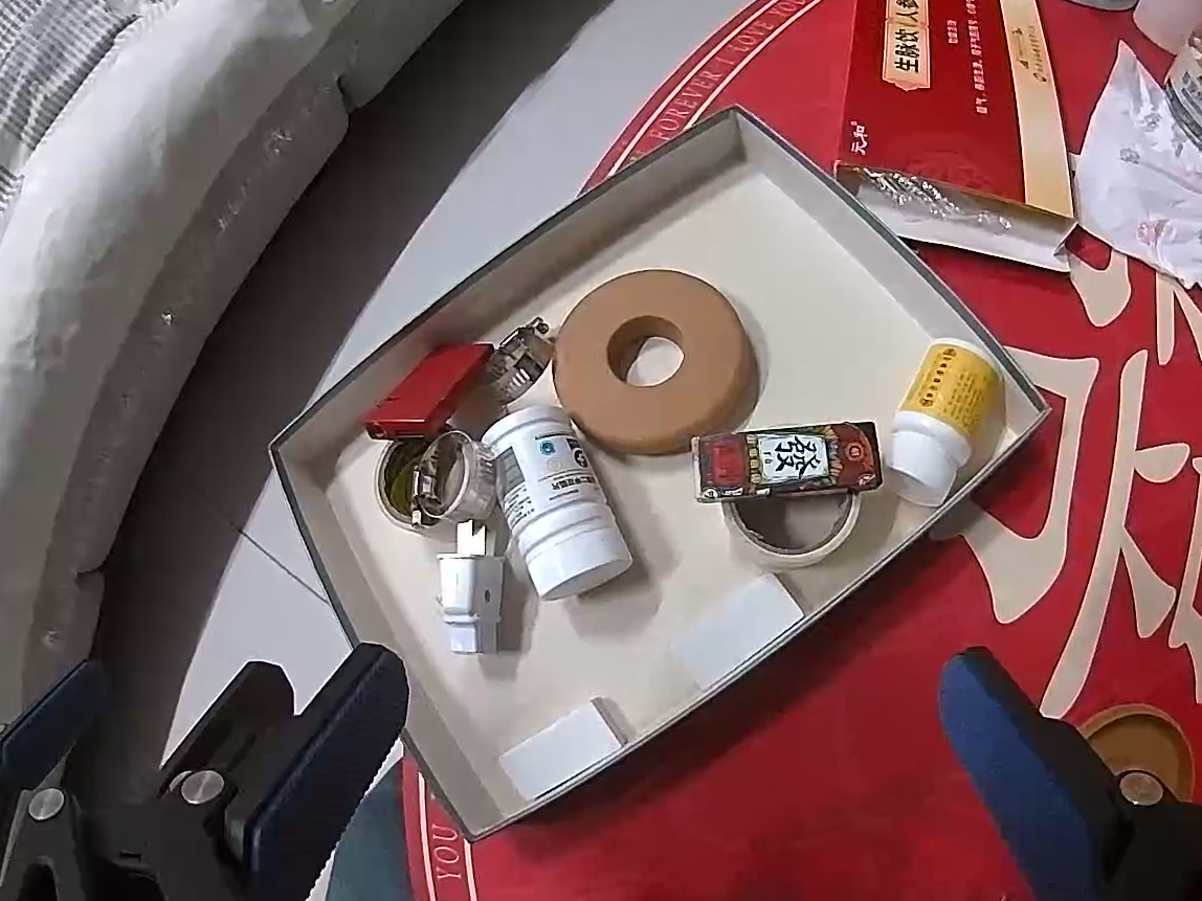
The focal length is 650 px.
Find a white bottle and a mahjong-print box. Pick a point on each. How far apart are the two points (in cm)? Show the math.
White bottle: pixel (554, 503), depth: about 23.3 cm
Mahjong-print box: pixel (786, 462), depth: about 22.5 cm
Offset across the image: about 8.5 cm
Depth offset = 23.3 - 22.5 = 0.8 cm
Distance = sqrt(offset across the image^2 + depth offset^2) = sqrt(8.5^2 + 0.8^2) = 8.5 cm
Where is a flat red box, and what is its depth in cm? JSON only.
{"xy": [948, 62], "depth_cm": 29.0}
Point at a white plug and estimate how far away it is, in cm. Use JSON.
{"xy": [469, 598], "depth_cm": 23.8}
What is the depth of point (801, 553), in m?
0.23
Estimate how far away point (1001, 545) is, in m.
0.25
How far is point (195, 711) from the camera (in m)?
0.73
